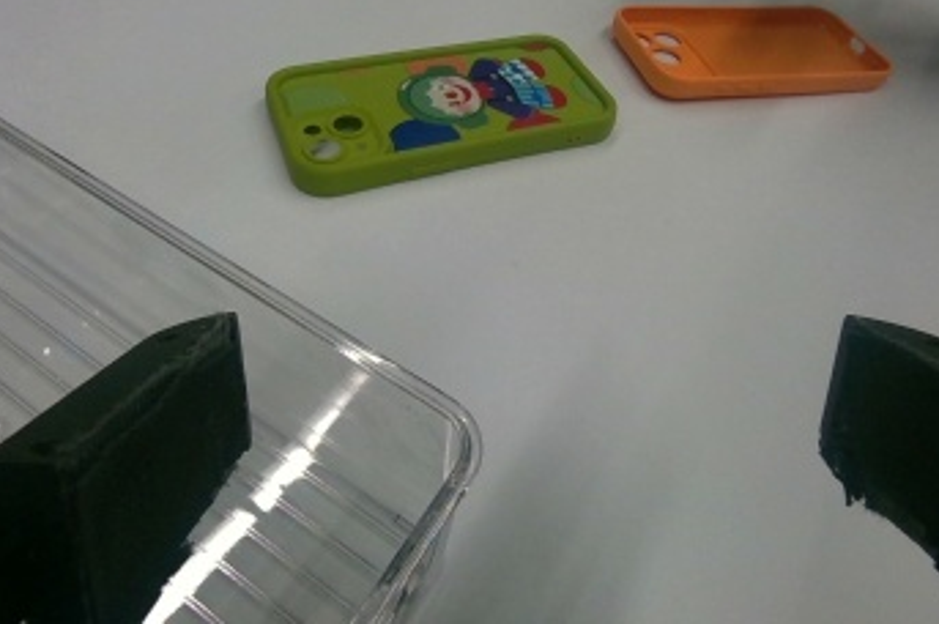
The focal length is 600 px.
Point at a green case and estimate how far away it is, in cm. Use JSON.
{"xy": [387, 119], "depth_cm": 25.2}
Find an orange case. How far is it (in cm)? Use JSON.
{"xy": [704, 50], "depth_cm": 33.5}
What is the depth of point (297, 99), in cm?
25.5
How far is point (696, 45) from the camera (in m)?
0.337
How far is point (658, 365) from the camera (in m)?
0.202
